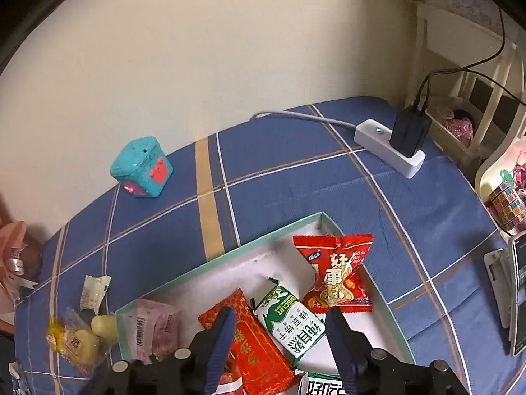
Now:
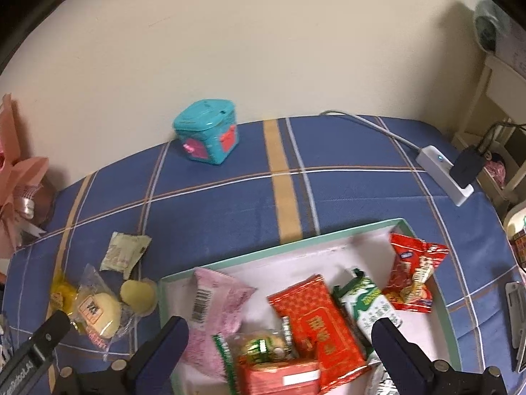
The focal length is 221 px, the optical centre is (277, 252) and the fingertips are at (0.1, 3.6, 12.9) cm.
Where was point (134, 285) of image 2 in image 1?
[100, 319]
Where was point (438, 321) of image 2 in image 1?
[382, 318]
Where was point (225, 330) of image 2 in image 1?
[160, 349]
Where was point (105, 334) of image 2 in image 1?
[88, 363]
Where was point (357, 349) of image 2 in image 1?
[281, 359]
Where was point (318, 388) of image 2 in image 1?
out of view
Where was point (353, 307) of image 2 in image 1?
[265, 319]
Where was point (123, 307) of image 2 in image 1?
[99, 338]
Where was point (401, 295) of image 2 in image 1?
[322, 298]
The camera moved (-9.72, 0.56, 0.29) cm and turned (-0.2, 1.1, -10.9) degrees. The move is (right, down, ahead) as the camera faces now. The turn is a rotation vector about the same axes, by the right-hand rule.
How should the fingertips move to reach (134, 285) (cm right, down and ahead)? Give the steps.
Match in image 1: (100, 319)
Lens distortion: too large to triangulate
Depth by eye: about 21.0 cm
Right of the camera: about -16.2 cm
Down from the camera: about 3.7 cm
From the fingertips = (right, down, depth) - fingertips = (-16.2, 3.7, 21.0) - (0.1, 3.6, 12.9) = (-16.3, 0.1, 8.1) cm
Between the fingers? no
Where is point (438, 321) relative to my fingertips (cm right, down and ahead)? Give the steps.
Match in image 1: (382, 318)
Lens distortion: too large to triangulate
Depth by eye: about 19.4 cm
Right of the camera: about 18.4 cm
Down from the camera: about 7.8 cm
From the fingertips = (right, down, depth) - fingertips = (18.4, 7.8, 19.4) - (0.1, 3.6, 12.9) = (18.3, 4.2, 6.5) cm
Between the fingers? no
